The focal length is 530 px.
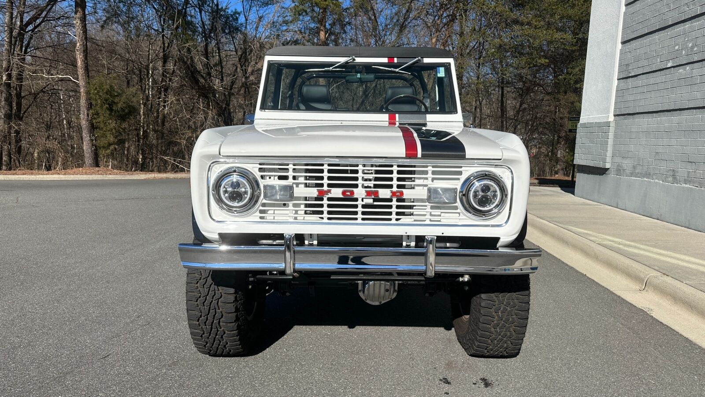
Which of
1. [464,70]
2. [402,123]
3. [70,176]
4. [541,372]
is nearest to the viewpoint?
[541,372]

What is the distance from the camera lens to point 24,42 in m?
22.7

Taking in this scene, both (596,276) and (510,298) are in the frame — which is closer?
(510,298)

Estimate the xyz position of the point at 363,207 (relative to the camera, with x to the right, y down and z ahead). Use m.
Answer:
(0.06, 0.05, 2.92)

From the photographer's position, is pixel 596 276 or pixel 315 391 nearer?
pixel 315 391

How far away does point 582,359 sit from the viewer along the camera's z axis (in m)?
3.39

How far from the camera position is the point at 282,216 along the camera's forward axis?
9.53 ft

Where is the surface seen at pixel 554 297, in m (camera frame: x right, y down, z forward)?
(1.80, 0.89, 4.73)

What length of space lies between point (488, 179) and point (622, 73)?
8.21m

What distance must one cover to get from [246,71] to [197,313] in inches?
886

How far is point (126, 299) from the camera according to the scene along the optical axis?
4.39 meters

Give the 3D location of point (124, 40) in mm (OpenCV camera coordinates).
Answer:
(-9233, -6396, 21469)

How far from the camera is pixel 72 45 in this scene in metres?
23.7

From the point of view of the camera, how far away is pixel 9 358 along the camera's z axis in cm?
323

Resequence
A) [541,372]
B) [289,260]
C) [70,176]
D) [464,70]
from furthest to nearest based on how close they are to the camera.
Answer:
[464,70] → [70,176] → [541,372] → [289,260]

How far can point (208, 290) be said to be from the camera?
3.09 metres

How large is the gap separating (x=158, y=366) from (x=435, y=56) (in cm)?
326

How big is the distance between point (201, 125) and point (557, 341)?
2087 cm

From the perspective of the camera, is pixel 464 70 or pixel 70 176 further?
pixel 464 70

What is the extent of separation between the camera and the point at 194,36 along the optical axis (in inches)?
883

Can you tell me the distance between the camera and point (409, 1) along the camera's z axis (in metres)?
23.5

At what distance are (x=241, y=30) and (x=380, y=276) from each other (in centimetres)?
2343

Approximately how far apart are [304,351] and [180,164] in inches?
783
